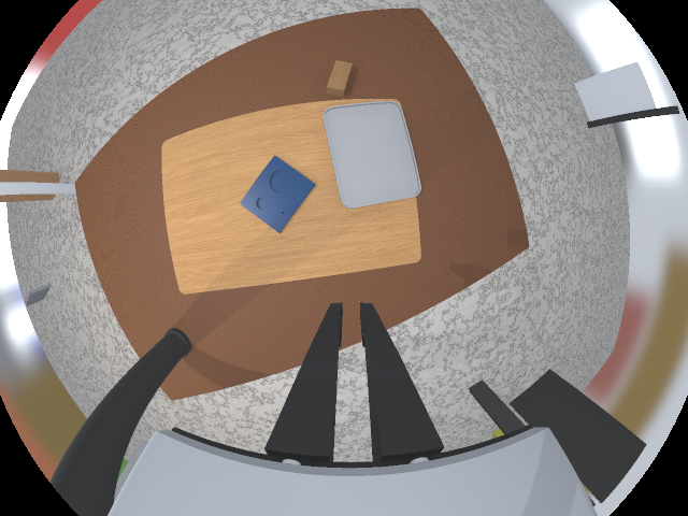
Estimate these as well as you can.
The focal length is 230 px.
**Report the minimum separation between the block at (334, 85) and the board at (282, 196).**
19.9 cm.

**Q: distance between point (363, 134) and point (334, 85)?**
13.9 cm.

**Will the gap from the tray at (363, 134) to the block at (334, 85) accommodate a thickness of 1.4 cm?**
Yes.

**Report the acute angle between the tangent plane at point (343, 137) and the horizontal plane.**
0 degrees.

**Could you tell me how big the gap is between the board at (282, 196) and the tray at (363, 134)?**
4.6 cm.

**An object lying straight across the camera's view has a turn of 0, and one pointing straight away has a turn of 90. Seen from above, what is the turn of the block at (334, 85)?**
77 degrees.

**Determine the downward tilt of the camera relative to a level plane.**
79 degrees.

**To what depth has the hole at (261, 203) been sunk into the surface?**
0.8 cm.

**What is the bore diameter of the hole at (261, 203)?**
2.7 cm.

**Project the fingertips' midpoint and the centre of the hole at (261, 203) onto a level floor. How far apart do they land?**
18.1 cm.

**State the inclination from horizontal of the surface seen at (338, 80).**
0 degrees.

